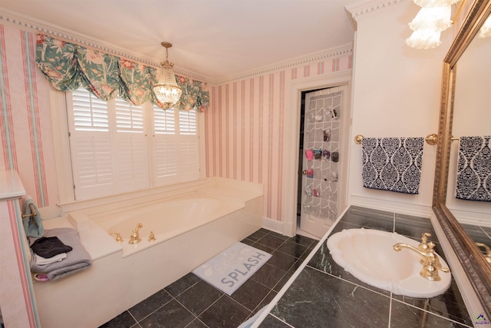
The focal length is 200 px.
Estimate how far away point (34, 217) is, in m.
1.348
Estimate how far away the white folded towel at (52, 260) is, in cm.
126.7
